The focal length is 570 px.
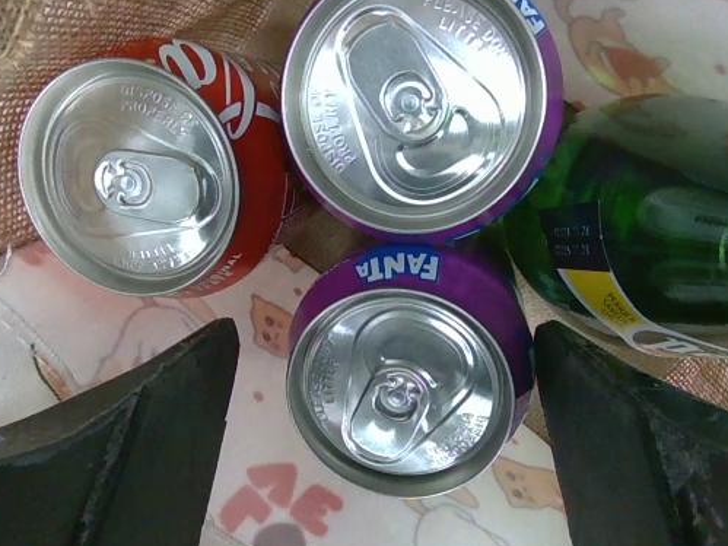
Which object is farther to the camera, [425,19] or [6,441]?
[425,19]

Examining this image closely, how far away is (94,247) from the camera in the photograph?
5.32 inches

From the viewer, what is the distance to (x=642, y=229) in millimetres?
113

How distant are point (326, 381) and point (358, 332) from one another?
0.015 metres

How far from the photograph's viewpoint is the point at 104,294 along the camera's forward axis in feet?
0.490

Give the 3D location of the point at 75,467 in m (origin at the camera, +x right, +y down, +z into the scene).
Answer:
(-0.038, 0.025, 0.075)

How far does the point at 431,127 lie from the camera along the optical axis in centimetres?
11.5

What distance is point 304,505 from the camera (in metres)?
0.155

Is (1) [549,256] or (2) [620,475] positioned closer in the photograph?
(2) [620,475]

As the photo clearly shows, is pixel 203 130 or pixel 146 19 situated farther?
pixel 146 19

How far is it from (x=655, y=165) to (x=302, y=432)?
0.098 meters

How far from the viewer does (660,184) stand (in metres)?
0.112

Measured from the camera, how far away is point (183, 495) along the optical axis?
0.373 feet

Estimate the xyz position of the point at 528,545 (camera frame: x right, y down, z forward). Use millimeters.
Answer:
(53, 87, 181)

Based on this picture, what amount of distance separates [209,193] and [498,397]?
3.07 inches

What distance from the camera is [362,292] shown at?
126 millimetres

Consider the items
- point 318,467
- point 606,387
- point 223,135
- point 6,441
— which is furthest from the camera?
point 318,467

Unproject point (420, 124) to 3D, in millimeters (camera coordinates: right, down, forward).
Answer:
(12, -30, 115)

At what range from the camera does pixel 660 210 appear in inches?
4.36

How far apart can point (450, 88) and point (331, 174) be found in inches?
1.19

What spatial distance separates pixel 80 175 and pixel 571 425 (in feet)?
0.397

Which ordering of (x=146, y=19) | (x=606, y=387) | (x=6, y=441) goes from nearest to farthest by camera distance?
(x=6, y=441)
(x=606, y=387)
(x=146, y=19)

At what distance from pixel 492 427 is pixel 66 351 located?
9.7 cm
